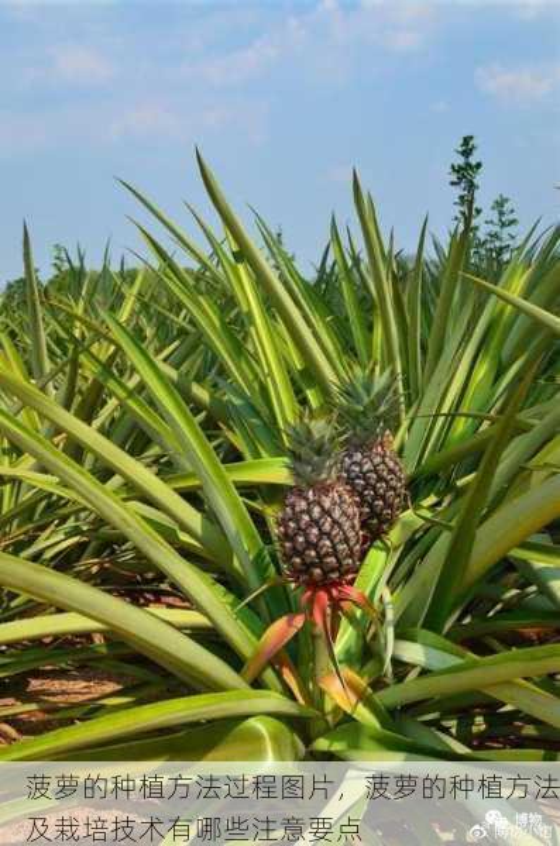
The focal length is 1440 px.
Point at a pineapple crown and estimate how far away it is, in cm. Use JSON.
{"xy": [366, 405], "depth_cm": 203.6}
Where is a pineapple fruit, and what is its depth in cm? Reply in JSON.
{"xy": [371, 451], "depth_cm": 203.6}
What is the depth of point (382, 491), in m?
2.02
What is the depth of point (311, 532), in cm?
171.1
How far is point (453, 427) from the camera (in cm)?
233.1
